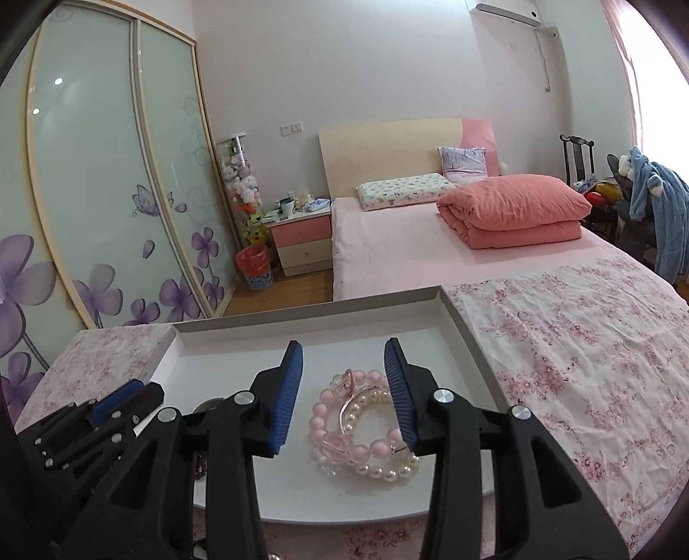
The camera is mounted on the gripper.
**Question:** Which is closer to where the photo was taken from, the spot at (413, 210) or the spot at (367, 187)?
**Answer:** the spot at (413, 210)

**Question:** which one closer to camera, the spot at (265, 125) or the spot at (452, 365)?
**Answer:** the spot at (452, 365)

**Question:** How far apart, point to point, are the spot at (228, 377) and the spot at (454, 141)? Spell it out.
**Answer:** two hundred twenty-two centimetres

**Question:** Please report the distance between the lens and the spot at (330, 412). Spell it out.
**Answer:** eighteen centimetres

